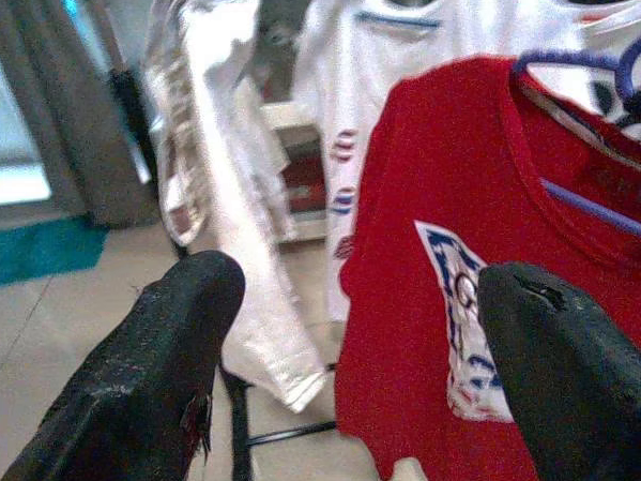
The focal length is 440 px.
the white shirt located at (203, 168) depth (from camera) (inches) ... 21.2
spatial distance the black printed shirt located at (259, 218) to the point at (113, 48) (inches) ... No black printed shirt visible
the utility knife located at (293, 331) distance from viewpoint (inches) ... Not in the image
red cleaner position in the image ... Not visible
